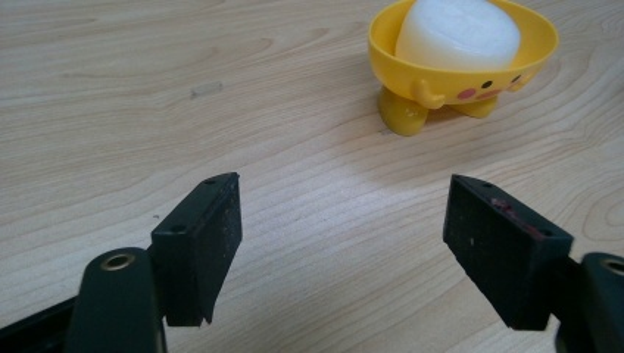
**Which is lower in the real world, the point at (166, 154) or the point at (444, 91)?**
The point at (166, 154).

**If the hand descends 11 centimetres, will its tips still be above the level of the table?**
Nope.

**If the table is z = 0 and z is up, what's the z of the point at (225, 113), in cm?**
0.0 centimetres.

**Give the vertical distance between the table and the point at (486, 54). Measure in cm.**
6.0 centimetres.

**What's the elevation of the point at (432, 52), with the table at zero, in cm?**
5.5 centimetres.

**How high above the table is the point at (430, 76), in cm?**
5.2 centimetres.

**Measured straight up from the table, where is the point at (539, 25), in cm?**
5.4 centimetres.

